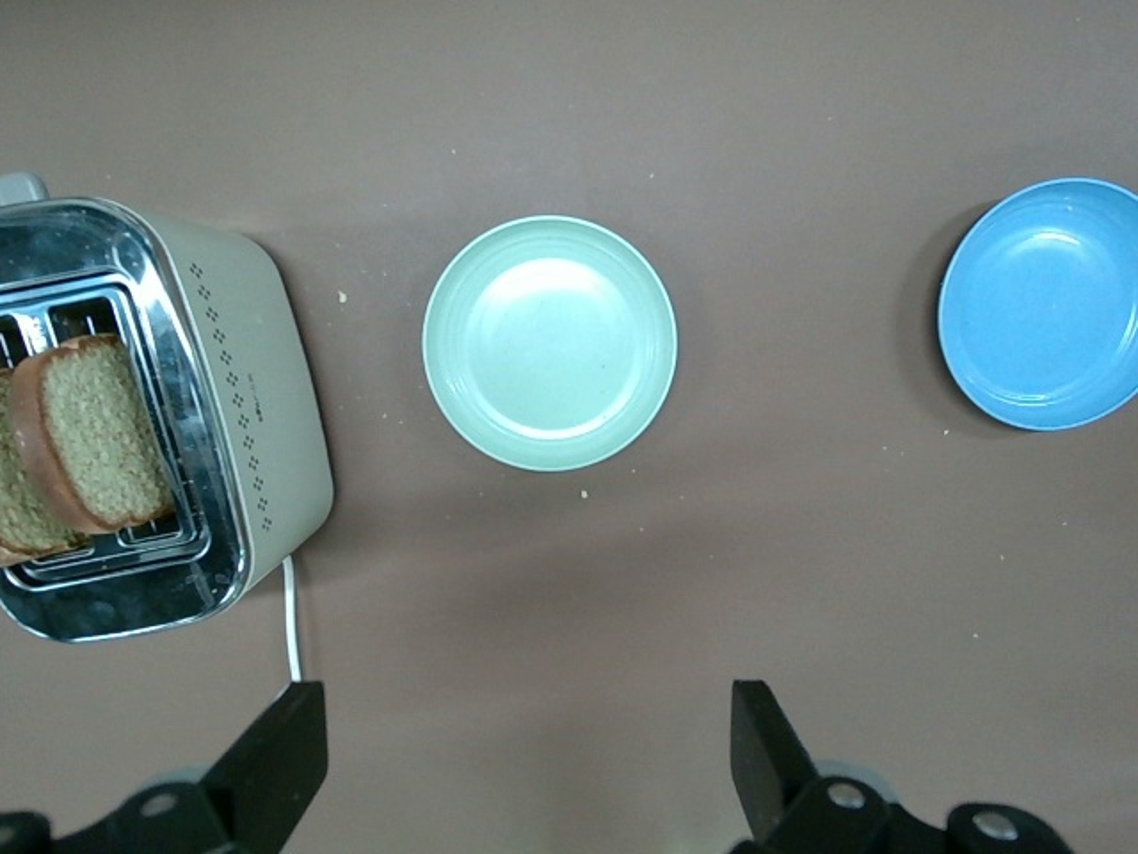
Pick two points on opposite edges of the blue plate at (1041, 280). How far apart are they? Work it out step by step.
Physical span ≈ 19.4 cm
Edge pixels: (1038, 185), (1038, 429)
Span in pixels = 429 - 185 = 244 px
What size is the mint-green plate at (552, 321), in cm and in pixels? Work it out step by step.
Physical span ≈ 20.0 cm
Edge pixels: (550, 216), (550, 470)
Span in pixels = 470 - 216 = 254 px
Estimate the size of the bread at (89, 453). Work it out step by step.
Physical span ≈ 10.0 cm
Edge pixels: (55, 348), (115, 529)
Span in pixels = sqrt((115 - 55)^2 + (529 - 348)^2) = 191 px
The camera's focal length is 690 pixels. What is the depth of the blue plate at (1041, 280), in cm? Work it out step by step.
Depth = focal length * physical span / span in pixels = 690 * 19.4 / 244 = 54.9 cm
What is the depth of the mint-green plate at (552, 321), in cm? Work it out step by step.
Depth = focal length * physical span / span in pixels = 690 * 20.0 / 254 = 54.3 cm
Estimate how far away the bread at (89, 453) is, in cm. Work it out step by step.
Depth = focal length * physical span / span in pixels = 690 * 10.0 / 191 = 36.1 cm
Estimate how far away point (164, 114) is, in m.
0.53
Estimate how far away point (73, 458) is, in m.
0.35
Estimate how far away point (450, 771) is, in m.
0.63
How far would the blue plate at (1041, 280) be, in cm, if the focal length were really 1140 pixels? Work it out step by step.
Depth = focal length * physical span / span in pixels = 1140 * 19.4 / 244 = 90.6 cm
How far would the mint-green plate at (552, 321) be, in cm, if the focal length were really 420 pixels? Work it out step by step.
Depth = focal length * physical span / span in pixels = 420 * 20.0 / 254 = 33.1 cm
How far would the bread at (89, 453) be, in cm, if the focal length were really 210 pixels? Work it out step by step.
Depth = focal length * physical span / span in pixels = 210 * 10.0 / 191 = 11.0 cm
